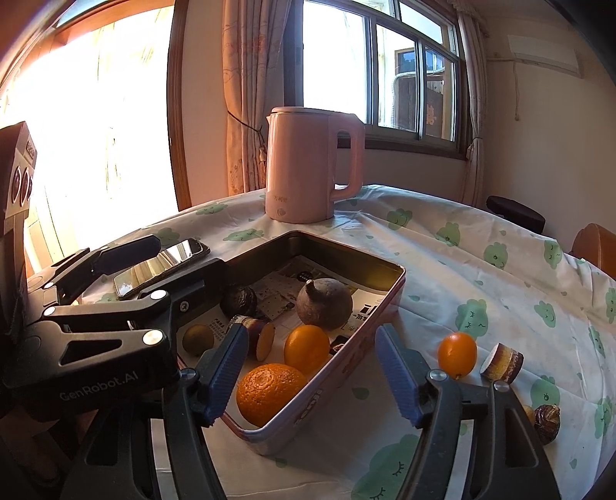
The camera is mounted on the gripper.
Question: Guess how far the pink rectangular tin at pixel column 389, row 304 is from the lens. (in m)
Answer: 0.186 m

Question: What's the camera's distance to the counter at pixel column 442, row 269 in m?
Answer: 0.281 m

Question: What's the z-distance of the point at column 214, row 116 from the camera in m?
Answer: 0.807 m

